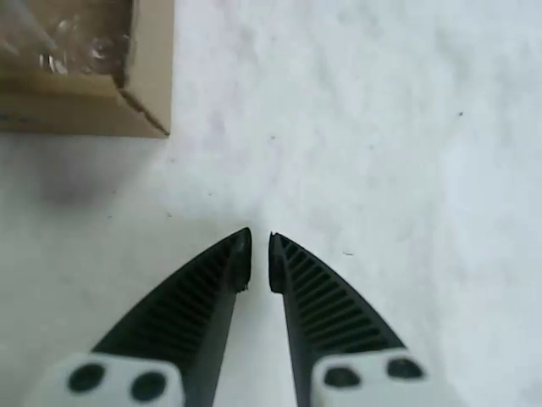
Given 50mm, is the spot at pixel (351,320) nearer the camera than that? Answer in JSON. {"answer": false}
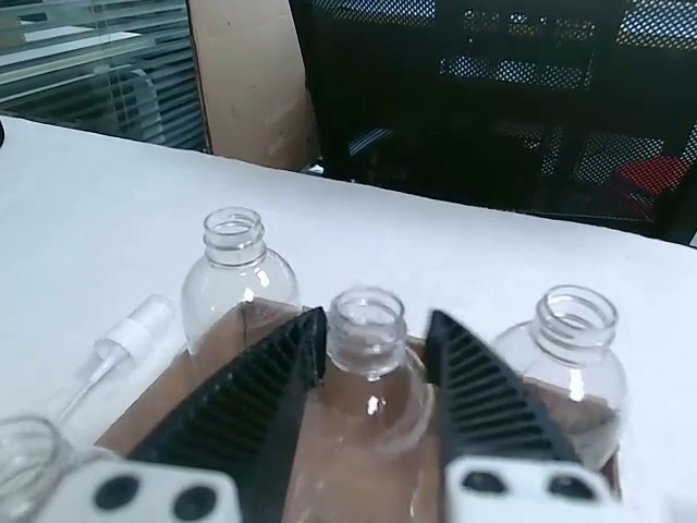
Given 300mm, is the spot at pixel (376,173) nearer the camera than that? Answer in JSON. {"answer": false}
